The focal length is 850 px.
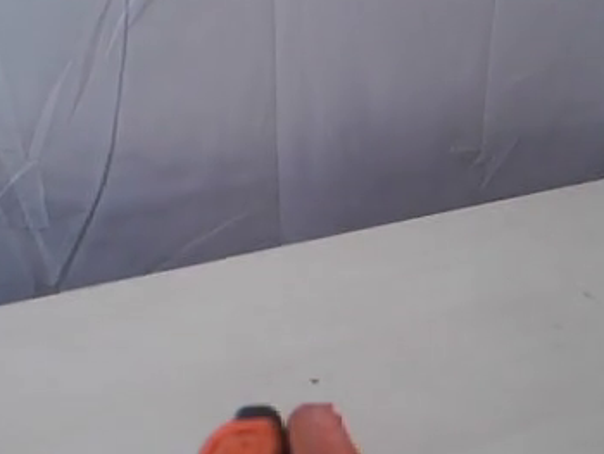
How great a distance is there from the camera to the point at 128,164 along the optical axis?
0.854m

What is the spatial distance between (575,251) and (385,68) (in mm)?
270

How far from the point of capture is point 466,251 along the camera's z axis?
0.805 m

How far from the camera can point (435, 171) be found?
99.4 cm

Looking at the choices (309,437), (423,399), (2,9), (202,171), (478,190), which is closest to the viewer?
(309,437)

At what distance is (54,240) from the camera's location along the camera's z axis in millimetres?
869

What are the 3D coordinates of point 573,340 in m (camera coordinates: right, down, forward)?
(0.213, 0.090, 0.676)

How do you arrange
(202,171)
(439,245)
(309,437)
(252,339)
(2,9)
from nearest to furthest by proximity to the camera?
(309,437) < (252,339) < (2,9) < (439,245) < (202,171)

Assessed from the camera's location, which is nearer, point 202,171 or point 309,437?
point 309,437

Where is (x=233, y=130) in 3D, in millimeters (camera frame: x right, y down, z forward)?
(-70, -100, 876)

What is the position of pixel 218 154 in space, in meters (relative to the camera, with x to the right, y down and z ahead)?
(-0.087, -0.076, 0.883)

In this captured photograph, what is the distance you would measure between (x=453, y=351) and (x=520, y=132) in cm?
42.5

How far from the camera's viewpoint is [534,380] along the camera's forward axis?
0.631 meters

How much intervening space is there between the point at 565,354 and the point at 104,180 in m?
0.469

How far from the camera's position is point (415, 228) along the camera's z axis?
2.765 feet

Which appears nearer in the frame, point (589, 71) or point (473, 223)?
point (473, 223)

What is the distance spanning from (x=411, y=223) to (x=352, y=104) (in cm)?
14.9

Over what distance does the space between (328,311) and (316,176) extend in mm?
259

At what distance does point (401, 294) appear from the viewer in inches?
29.01

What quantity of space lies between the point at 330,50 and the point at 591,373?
411 mm

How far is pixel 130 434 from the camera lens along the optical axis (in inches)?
22.65

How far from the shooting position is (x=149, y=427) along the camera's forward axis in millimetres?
583

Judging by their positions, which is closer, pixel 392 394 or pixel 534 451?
pixel 534 451
